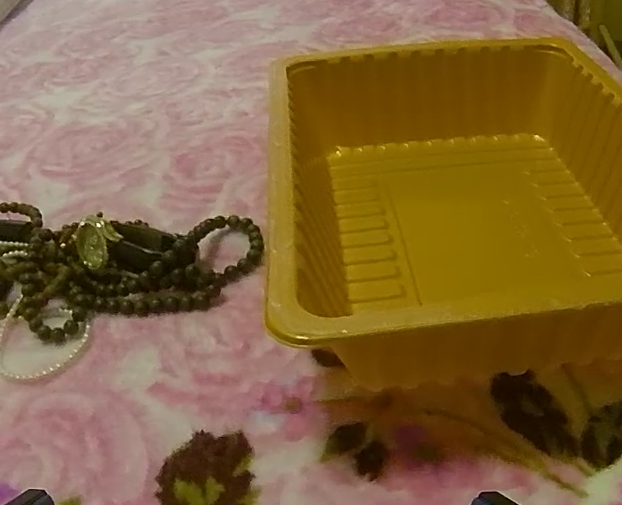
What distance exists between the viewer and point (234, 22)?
76.0cm

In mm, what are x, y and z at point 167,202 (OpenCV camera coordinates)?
(-92, -34, 403)

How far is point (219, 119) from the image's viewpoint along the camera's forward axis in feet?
1.671

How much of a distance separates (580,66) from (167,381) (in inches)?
12.41

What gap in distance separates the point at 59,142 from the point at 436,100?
0.314 metres

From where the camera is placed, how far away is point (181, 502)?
0.736 ft

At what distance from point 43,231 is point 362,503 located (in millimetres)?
257

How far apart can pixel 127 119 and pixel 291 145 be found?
275 millimetres

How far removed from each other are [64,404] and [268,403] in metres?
0.096

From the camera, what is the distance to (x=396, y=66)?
395 mm

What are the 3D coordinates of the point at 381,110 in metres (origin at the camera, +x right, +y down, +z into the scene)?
(0.047, -0.095, 0.410)

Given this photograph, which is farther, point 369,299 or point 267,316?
point 369,299

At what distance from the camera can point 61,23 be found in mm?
891

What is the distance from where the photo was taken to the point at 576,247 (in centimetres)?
32.5

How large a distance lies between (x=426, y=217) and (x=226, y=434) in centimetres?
17.5

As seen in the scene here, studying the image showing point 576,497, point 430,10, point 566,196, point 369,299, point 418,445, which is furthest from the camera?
point 430,10

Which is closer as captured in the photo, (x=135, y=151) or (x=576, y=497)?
(x=576, y=497)

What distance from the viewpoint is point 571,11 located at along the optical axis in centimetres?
186.3

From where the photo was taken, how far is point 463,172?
39.3cm

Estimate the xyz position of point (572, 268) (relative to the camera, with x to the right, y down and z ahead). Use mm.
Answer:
(138, 5, 312)

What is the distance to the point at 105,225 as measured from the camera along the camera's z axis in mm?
336

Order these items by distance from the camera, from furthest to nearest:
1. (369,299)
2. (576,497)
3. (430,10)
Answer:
(430,10)
(369,299)
(576,497)

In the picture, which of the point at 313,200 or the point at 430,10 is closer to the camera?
the point at 313,200
